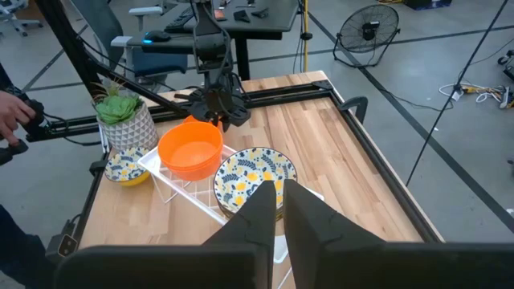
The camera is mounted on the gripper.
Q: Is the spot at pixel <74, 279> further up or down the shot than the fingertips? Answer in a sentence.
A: The spot at pixel <74, 279> is further down in the shot.
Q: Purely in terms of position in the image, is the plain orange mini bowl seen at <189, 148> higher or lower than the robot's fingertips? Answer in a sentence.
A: In the image, the plain orange mini bowl seen at <189, 148> appears higher than the robot's fingertips.
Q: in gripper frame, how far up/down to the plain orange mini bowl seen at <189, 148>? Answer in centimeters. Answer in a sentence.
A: The up/down move of the end effector in its own frame that lines it up with the plain orange mini bowl seen at <189, 148> is 13.2 cm down.
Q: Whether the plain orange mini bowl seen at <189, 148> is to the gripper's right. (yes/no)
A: No
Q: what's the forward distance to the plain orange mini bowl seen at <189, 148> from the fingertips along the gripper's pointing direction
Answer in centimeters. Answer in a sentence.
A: Projected onto the approach axis, the distance from the fingertips to the plain orange mini bowl seen at <189, 148> comes to 39.3 cm.
